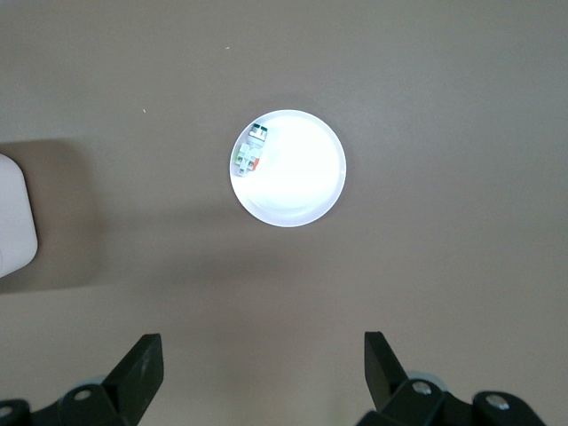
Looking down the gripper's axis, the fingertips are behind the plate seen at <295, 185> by 41.0 centimetres.
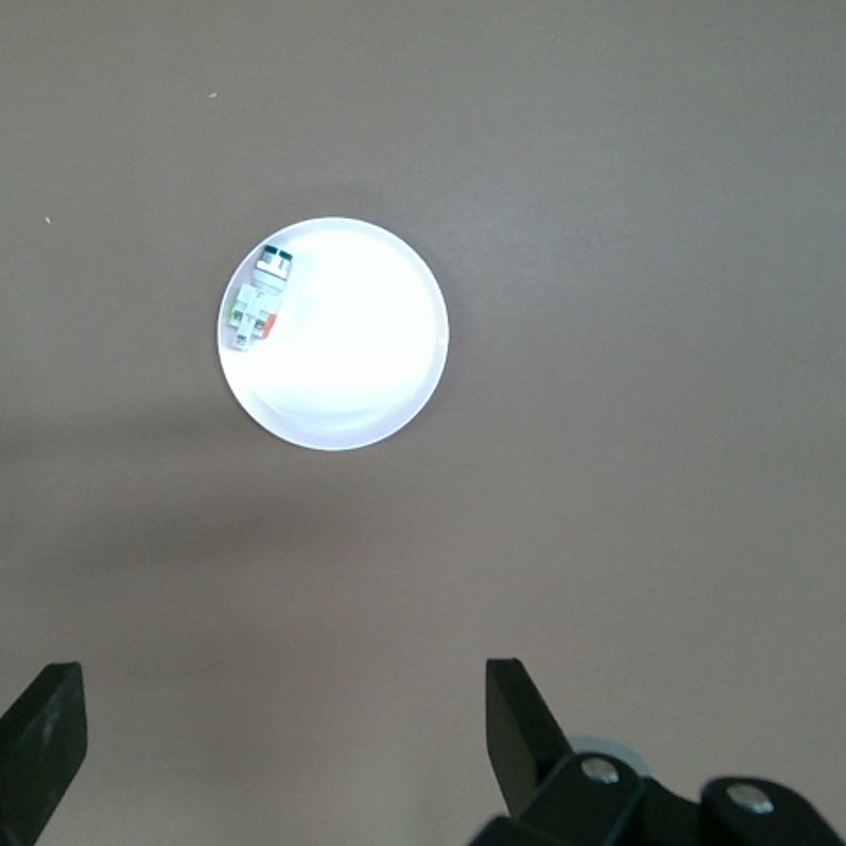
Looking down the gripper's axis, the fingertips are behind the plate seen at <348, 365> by 41.0 centimetres.
